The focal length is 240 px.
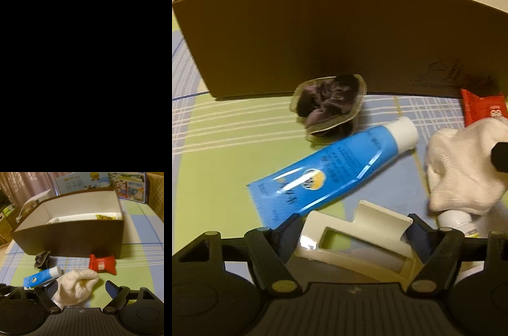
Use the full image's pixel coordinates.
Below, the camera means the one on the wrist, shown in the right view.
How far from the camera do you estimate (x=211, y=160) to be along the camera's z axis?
194 mm

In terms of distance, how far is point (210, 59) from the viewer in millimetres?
172

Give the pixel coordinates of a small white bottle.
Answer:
(455,217)

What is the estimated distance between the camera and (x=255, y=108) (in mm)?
219

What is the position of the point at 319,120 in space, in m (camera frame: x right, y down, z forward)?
(-0.015, -0.035, 0.173)

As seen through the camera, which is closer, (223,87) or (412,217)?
(412,217)

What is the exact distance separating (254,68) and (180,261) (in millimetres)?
173

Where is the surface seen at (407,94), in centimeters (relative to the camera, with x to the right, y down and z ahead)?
(7.0, -7.7, 23.4)

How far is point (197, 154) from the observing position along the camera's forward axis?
19.6 cm

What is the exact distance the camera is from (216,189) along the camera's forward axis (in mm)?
183

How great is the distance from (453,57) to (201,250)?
230 millimetres

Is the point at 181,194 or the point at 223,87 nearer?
the point at 181,194

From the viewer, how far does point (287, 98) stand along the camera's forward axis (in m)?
0.23

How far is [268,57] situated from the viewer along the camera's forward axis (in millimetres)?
179

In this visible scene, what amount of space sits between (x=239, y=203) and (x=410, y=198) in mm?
138

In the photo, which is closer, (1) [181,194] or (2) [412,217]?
(2) [412,217]

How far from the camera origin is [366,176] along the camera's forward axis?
0.582 ft

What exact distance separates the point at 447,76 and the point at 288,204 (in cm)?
18.7
